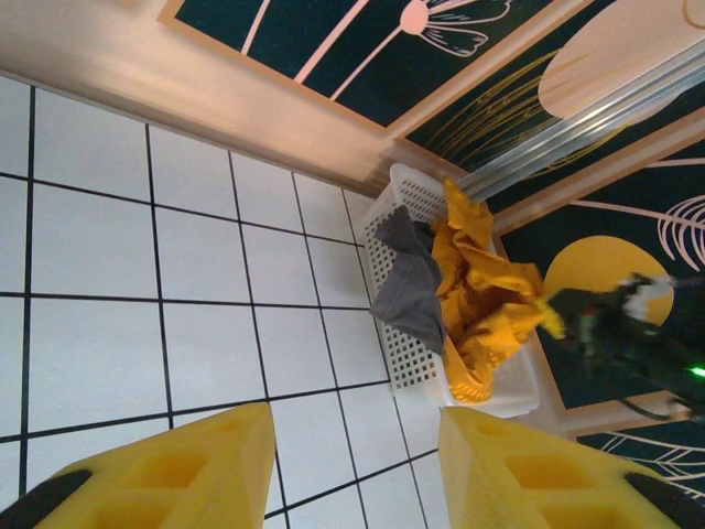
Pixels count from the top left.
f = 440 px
I need the actual distance from the surface at (495, 184) to the surface at (486, 147), not the on-screen one. I get 9.2 cm.
I need the actual distance from the surface at (196, 324) to the surface at (247, 446), not the on-screen one. I get 35.9 cm.
I need the actual distance from the surface at (194, 169) to the surface at (314, 249), not the on-screen one. I get 17.7 cm.
does the camera sit more than 200 cm from the surface at (495, 184) No
what is distance of the surface at (486, 147) to the camera Depth: 71.8 cm.
Let me know the depth of the surface at (196, 324). Approximately 40.8 cm.
